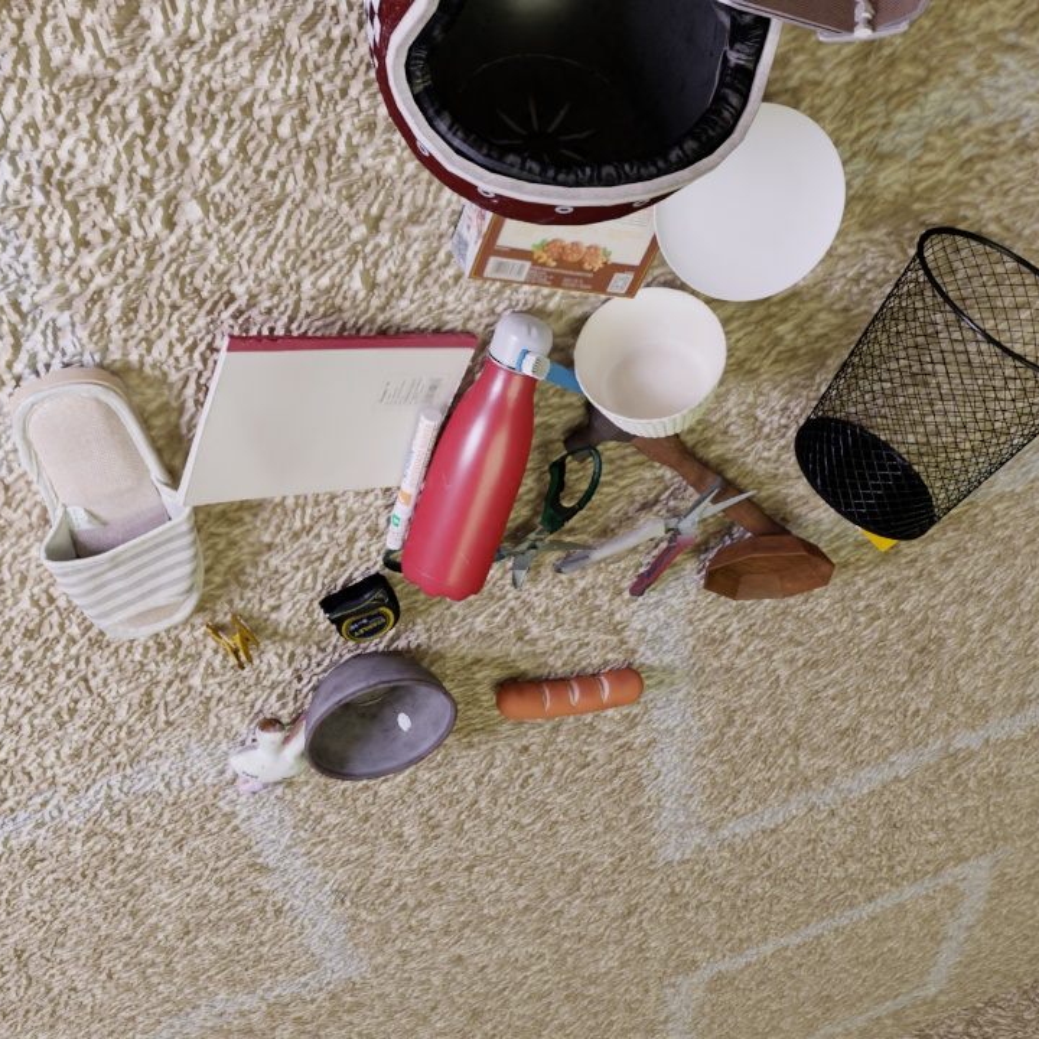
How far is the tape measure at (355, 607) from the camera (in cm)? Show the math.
Edges: (330, 622), (394, 590)
Physical size across the view ~ 6.3 cm
Size in pixels = sqrt((394 - 330)**2 + (622 - 590)**2) = 72 px
Focal length ~ 1320 px
Depth = focal length * physical size / size in pixels = 1320 * 6.3 / 72 = 115.5 cm
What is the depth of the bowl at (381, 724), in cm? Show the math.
Edges: (305, 713), (457, 713)
Physical size across the view ~ 14.1 cm
Size in pixels = 457 - 305 = 152 px
Depth = focal length * physical size / size in pixels = 1320 * 14.1 / 152 = 122.4 cm
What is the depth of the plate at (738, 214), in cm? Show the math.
Edges: (680, 279), (830, 138)
Physical size across the view ~ 14.2 cm
Size in pixels = sqrt((830 - 680)**2 + (279 - 138)**2) = 206 px
Depth = focal length * physical size / size in pixels = 1320 * 14.2 / 206 = 91.0 cm
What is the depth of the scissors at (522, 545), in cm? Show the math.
Edges: (387, 568), (598, 450)
Physical size across the view ~ 20.8 cm
Size in pixels = sqrt((598 - 387)**2 + (568 - 450)**2) = 242 px
Depth = focal length * physical size / size in pixels = 1320 * 20.8 / 242 = 113.5 cm
